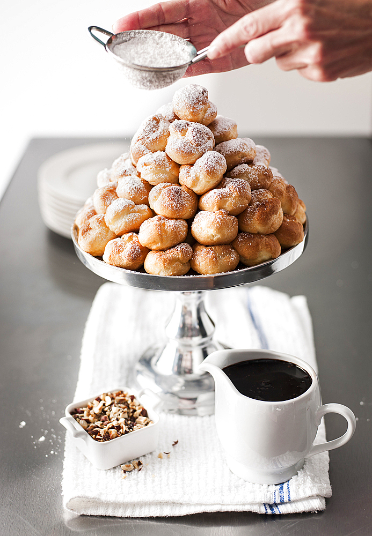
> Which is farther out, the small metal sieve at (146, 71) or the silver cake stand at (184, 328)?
the silver cake stand
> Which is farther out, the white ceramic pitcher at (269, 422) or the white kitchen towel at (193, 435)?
the white kitchen towel
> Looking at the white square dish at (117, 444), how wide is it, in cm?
roughly 7.2 centimetres
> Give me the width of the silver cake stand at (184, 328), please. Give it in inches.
roughly 10.2 inches
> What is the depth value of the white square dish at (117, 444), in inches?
roughly 28.5 inches
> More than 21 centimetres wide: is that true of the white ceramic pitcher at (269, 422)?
no
